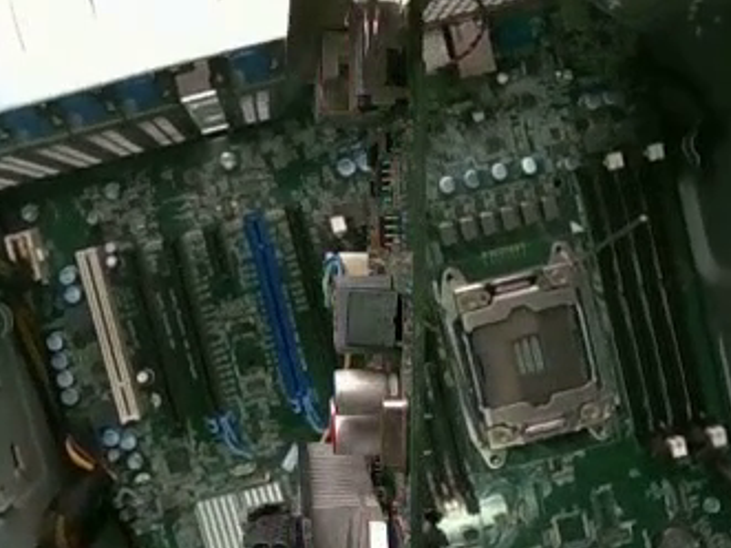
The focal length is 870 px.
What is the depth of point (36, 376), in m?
0.418
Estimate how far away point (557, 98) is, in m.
0.428
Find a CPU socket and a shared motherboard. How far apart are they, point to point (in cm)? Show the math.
CPU socket: pixel (524, 350), depth ≈ 43.2 cm
Shared motherboard: pixel (195, 266), depth ≈ 42.8 cm
Difference across the image ≈ 16.8 cm
Depth difference = 43.2 - 42.8 = 0.4 cm
Total distance = √(difference across the image² + depth difference²) = √(16.8² + 0.4²) = 16.8 cm
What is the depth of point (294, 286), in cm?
42.8
